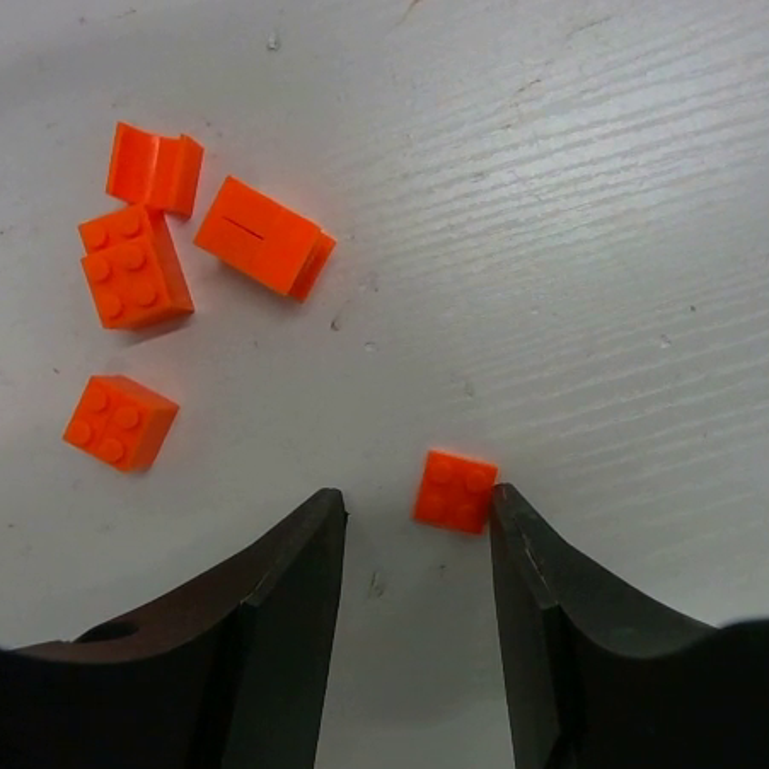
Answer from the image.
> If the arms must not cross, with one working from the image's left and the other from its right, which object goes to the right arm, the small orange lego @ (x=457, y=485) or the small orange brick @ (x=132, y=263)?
the small orange lego
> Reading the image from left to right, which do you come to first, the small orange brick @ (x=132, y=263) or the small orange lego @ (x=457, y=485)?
the small orange brick
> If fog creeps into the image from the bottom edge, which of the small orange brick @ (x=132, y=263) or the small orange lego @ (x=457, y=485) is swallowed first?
the small orange lego
